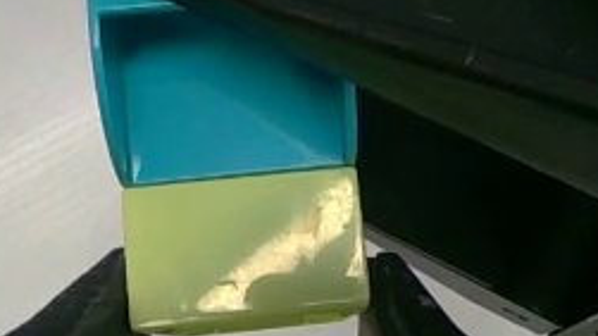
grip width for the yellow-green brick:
0.020 meters
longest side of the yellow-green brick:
0.030 meters
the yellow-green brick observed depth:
0.119 meters
